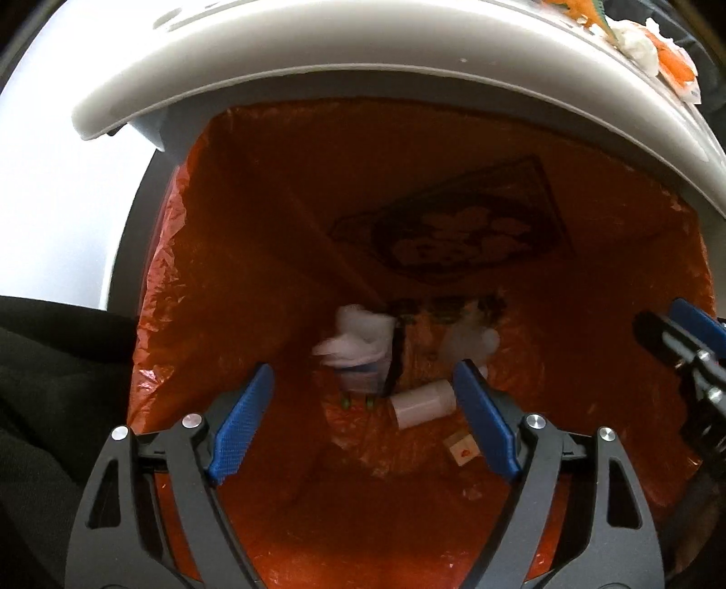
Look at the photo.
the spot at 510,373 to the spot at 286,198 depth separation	17.9 cm
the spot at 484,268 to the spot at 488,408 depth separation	18.8 cm
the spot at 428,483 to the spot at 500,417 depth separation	22.0 cm
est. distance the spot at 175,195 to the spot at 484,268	26.9 cm
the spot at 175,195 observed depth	9.6 cm
